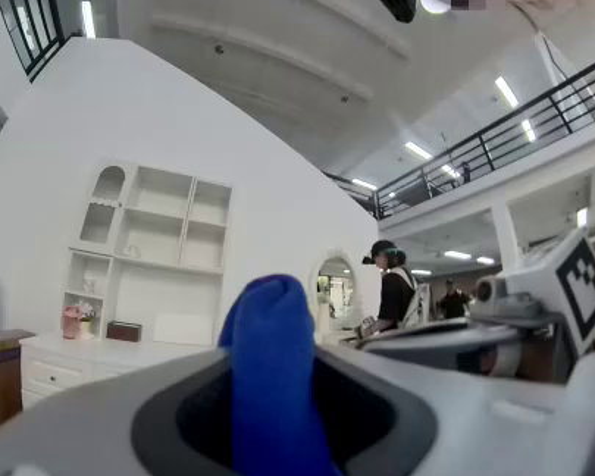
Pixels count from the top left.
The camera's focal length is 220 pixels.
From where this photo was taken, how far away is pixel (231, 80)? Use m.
4.22 m from the camera.
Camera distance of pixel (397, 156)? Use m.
Roughly 5.92 m.
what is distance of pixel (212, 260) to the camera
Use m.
Close to 1.59 m.
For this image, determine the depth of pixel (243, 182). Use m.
Around 1.85 m.
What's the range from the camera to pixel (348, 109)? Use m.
Maybe 4.97 m.
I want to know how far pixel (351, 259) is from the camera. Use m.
It's about 2.18 m away.
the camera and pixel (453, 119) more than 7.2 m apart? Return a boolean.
false
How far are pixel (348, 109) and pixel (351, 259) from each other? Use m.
Straight line: 4.45 m.
